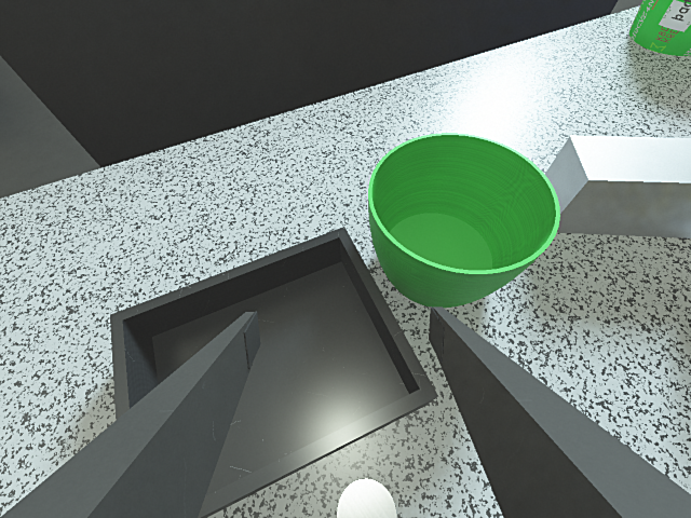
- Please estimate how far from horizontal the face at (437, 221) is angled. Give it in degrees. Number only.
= 0
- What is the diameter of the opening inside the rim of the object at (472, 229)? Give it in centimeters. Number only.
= 8.1
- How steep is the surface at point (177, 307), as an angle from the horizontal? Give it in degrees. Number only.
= 90
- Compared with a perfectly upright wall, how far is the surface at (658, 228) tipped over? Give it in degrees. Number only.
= 0
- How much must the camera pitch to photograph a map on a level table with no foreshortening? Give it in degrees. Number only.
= 31
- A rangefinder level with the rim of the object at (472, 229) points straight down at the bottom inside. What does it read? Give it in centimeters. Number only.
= 5.3
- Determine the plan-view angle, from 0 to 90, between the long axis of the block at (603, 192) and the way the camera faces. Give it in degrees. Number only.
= 82
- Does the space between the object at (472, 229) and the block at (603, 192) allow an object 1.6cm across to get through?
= yep
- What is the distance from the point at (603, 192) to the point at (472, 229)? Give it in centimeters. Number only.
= 6.8
